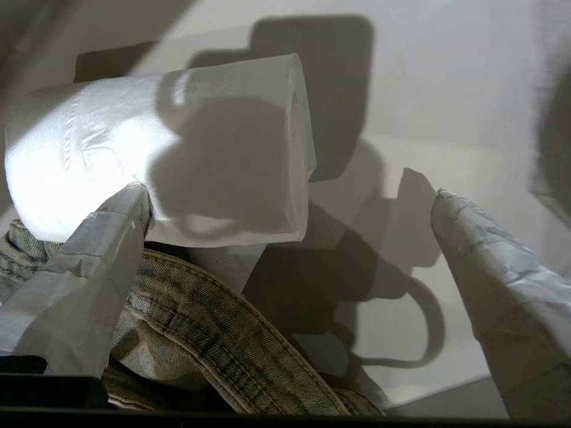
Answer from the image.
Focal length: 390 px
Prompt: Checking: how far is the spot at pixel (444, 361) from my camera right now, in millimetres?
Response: ~211 mm.

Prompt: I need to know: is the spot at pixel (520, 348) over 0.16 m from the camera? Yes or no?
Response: No.

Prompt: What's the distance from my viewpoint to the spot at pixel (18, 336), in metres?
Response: ~0.075 m.

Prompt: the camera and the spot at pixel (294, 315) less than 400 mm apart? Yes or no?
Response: Yes.

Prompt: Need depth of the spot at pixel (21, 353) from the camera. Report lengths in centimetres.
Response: ~7.2 cm.

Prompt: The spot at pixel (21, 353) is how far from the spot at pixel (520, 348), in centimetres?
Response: ~11.1 cm.

